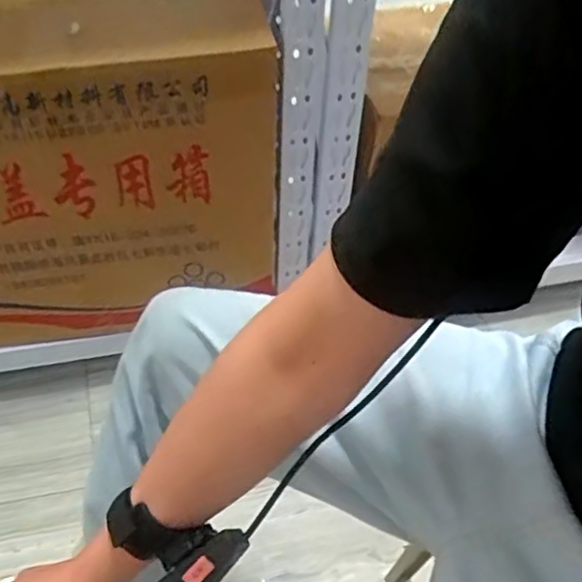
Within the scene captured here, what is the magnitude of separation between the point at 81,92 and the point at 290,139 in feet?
0.94

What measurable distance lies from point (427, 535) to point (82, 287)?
30.43 inches

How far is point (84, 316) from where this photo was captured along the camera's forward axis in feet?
3.64

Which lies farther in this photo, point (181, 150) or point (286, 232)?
point (286, 232)

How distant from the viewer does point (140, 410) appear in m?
0.61

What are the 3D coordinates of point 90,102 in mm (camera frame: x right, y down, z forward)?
(-247, -224, 836)

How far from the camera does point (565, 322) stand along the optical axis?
1.824ft

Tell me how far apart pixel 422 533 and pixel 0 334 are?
0.88m

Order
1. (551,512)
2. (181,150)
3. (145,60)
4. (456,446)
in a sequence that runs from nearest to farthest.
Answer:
(551,512) < (456,446) < (145,60) < (181,150)

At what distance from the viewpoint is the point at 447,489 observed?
0.46 meters

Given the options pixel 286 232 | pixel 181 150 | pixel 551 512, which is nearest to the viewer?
pixel 551 512

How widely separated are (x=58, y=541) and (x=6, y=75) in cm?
68.0

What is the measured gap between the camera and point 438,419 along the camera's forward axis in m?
0.50

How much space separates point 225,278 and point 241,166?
0.640 ft

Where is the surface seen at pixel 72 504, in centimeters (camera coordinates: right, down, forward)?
(-36.5, 35.5, 102.2)

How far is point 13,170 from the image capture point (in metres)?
0.86

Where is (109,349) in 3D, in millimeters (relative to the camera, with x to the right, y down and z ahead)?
(-335, 109, 1179)

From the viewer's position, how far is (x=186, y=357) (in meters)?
0.57

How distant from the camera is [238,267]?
109.1cm

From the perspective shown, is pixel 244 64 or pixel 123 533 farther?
pixel 244 64

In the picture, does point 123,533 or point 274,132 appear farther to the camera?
point 274,132

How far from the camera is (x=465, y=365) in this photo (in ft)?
1.75

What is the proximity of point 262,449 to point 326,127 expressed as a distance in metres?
0.64
